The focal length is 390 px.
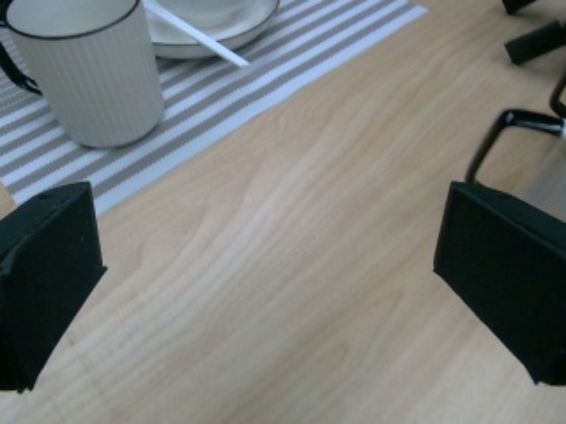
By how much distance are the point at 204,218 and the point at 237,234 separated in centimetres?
2.7

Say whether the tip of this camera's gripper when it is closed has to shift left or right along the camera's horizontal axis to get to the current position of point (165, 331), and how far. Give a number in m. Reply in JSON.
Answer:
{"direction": "left", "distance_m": 0.063}

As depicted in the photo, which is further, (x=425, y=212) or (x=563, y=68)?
(x=563, y=68)

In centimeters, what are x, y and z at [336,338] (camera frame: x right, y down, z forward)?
(3.0, 7.2, 22.3)

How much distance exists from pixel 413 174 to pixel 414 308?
0.11 metres

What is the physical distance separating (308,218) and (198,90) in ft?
0.55

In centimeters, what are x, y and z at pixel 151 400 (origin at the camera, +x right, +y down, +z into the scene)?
(-7.0, 10.0, 19.6)

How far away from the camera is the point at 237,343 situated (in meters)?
0.22

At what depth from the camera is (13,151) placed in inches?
11.50

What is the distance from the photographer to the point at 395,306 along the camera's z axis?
0.777 ft

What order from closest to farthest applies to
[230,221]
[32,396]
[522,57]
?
[32,396] → [230,221] → [522,57]

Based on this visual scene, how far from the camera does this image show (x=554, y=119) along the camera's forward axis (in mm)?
203

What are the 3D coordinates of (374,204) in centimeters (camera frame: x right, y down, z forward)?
(6.4, -0.6, 28.1)

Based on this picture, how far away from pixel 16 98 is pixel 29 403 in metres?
0.27

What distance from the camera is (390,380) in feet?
0.70

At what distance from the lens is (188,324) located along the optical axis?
8.70 inches

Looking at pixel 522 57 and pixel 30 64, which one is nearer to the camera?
pixel 30 64

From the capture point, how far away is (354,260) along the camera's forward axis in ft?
0.83

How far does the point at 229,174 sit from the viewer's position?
289mm

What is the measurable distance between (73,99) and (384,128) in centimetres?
24.0

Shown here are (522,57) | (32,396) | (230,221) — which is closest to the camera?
(32,396)

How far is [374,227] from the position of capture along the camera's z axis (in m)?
0.27

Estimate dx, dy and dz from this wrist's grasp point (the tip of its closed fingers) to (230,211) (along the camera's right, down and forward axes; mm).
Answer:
(-31, 4, 162)

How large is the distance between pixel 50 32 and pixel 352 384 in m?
0.32

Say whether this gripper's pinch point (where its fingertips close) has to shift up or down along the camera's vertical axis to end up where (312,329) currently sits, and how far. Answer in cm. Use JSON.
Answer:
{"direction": "down", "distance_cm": 7.3}

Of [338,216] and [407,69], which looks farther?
[407,69]

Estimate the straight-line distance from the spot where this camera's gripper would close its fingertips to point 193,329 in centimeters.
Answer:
14.1
